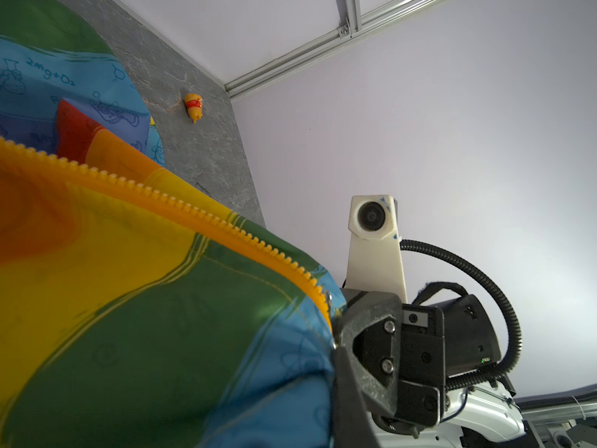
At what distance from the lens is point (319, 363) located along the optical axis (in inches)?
2.98

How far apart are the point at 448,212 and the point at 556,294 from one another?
323 millimetres

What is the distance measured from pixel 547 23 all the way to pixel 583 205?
0.426 metres

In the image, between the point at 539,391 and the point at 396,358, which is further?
the point at 539,391

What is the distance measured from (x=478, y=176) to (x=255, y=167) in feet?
2.038

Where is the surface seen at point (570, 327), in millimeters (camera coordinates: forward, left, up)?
(571, -687, -244)

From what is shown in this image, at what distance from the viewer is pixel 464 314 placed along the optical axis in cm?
18.8

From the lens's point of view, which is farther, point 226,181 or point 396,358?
point 226,181

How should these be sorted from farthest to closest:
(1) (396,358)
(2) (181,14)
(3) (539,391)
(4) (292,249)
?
(3) (539,391) → (2) (181,14) → (1) (396,358) → (4) (292,249)

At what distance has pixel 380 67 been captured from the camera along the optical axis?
26.20 inches

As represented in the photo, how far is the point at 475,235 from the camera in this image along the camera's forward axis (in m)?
0.624

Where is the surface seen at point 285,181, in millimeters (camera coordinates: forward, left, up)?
(753, 34, 118)

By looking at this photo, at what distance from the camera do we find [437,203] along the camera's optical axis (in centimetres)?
64.7

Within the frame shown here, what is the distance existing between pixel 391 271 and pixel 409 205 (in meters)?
0.573

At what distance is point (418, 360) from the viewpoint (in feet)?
0.474

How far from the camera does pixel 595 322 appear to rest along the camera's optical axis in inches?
21.83

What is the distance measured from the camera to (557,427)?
558 mm
